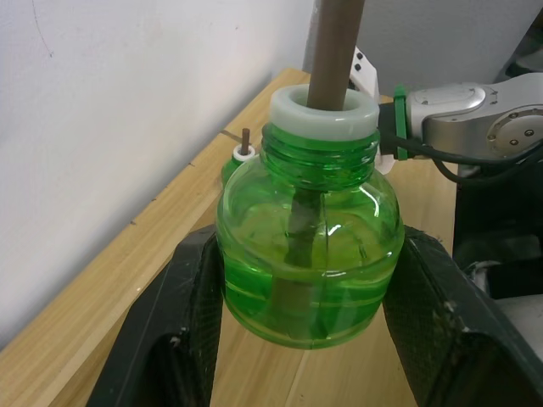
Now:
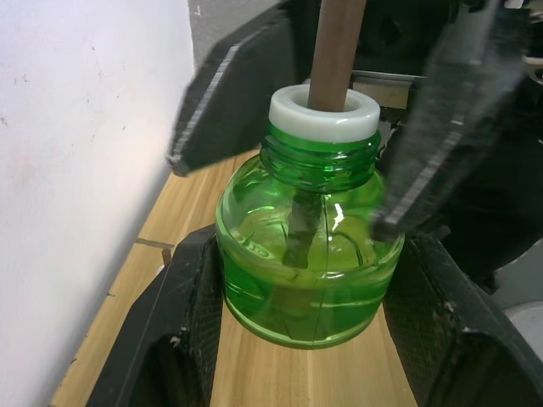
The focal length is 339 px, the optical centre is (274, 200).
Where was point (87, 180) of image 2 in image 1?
[197, 61]
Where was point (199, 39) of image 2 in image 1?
out of view
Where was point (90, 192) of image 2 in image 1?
[196, 73]
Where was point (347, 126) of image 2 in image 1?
moved
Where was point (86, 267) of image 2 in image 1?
[179, 135]
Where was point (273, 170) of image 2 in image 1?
on the gripper
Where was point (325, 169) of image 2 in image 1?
moved
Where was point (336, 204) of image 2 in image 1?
moved
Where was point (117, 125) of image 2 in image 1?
[231, 22]
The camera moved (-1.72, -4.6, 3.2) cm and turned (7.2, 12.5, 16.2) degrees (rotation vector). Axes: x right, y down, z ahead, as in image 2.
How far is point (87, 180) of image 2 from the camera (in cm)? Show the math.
Match in image 1: (197, 61)
Lens distortion: small
With the camera's turn undone = (197, 61) rotated by (-7.2, -12.5, -16.2) degrees = (87, 137)
Shift in y = 137 − 180 = -43 px
Pixels from centre = 137 − 200 = -63 px
Depth = (focal length × move down − pixels from centre × move ahead) / shift = (339 × (-4.6) − (-63) × 3.2) / (-43) = (-1559.4 − (-201.6)) / (-43) = -1357.8 / (-43) = 31.6 cm
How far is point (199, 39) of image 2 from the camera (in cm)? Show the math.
Match in image 1: out of view, so can't triangulate
Depth by eye ≈ 64.8 cm
